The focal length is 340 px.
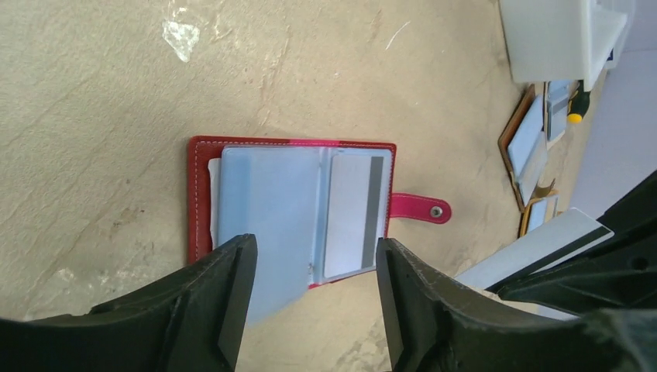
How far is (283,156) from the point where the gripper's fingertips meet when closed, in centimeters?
6.6

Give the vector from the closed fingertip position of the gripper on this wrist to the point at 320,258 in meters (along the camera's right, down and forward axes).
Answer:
(-0.001, 0.024, 0.081)

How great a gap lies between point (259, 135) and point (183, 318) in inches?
5.03

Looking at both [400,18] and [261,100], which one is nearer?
[261,100]

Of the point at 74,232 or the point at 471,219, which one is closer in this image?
the point at 74,232

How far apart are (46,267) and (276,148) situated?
11.6 centimetres

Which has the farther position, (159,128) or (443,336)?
(159,128)

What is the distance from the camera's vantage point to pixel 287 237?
0.206 m

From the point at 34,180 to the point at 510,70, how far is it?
1.446 feet

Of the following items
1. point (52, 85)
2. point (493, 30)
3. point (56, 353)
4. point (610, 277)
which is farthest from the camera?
point (493, 30)

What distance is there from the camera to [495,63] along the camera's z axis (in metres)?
0.364

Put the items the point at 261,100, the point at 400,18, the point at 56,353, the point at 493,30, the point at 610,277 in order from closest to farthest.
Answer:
the point at 56,353, the point at 261,100, the point at 610,277, the point at 400,18, the point at 493,30

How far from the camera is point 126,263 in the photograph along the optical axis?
0.157 m

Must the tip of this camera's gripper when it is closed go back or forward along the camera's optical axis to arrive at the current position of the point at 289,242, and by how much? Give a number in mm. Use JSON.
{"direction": "forward", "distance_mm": 60}

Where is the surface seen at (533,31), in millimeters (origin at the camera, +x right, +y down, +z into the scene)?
(208, -162, 343)

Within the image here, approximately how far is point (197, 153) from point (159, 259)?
0.186 feet

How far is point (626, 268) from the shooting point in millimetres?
204

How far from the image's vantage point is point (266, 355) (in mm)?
223

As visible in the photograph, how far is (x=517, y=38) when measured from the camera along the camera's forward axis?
358 mm

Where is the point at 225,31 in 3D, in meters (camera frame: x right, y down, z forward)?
(-0.054, -0.079, 0.169)

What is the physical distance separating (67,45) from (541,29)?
15.47 inches

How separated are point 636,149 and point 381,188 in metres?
0.728

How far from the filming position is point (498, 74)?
37.4 cm

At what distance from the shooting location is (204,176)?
0.545 feet

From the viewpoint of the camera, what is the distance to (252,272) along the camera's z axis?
14.9 cm

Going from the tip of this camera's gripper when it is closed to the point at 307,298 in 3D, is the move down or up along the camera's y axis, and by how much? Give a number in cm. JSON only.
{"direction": "down", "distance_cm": 5.5}

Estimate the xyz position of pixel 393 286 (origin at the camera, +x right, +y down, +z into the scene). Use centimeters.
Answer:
(2.2, 3.6, 12.0)
